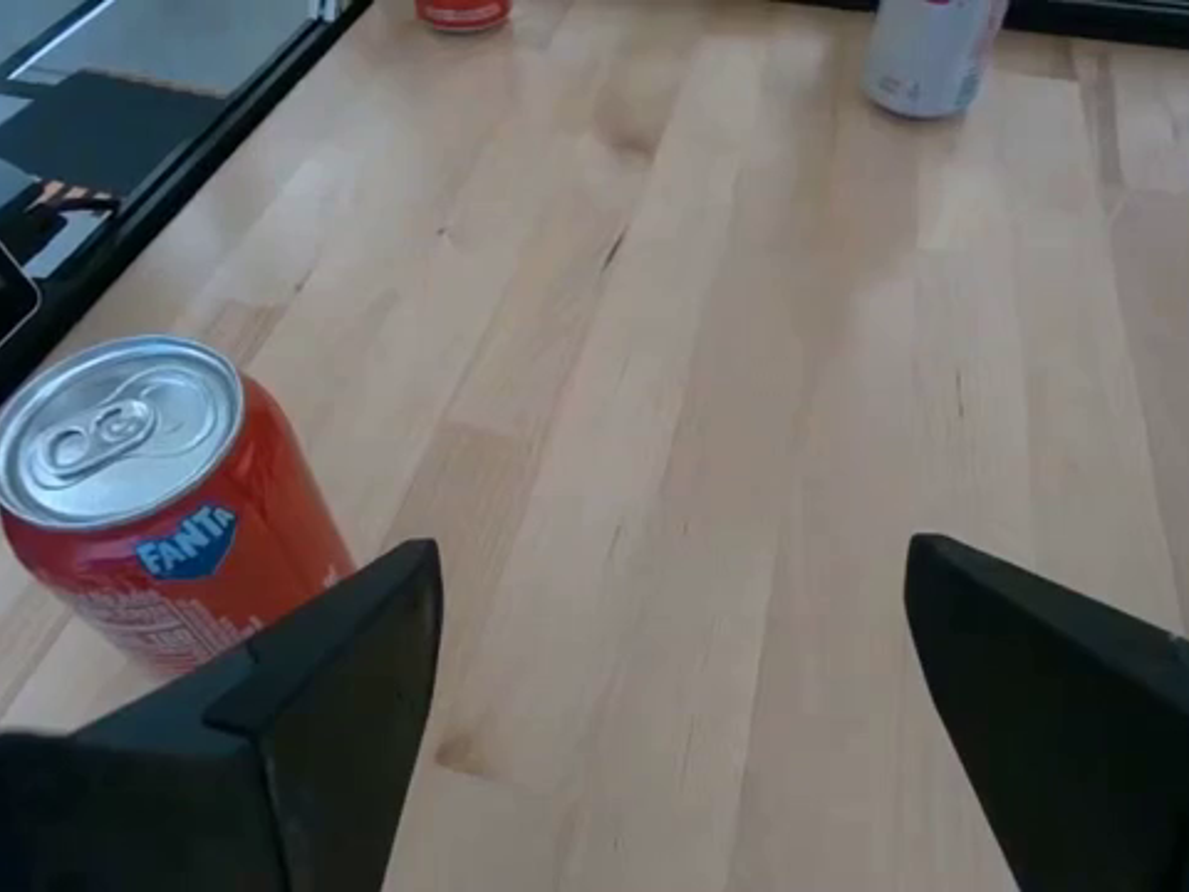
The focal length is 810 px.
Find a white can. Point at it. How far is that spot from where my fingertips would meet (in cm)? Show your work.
Where the fingertips would meet: at (670, 590), depth: about 10.9 cm
White can: at (930, 40), depth: about 43.5 cm
Forward = object depth - fingertip depth = 43.5 - 10.9 = 32.6 cm
Right of the fingertips: about 17.2 cm
Down from the fingertips: about -24.1 cm
Distance = sqrt(forward^2 + right^2 + down^2) = sqrt(32.6^2 + 17.2^2 + (-24.1)^2) = 44.0 cm
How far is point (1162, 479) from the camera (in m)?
0.312
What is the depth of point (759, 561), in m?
0.293
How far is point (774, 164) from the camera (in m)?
0.442
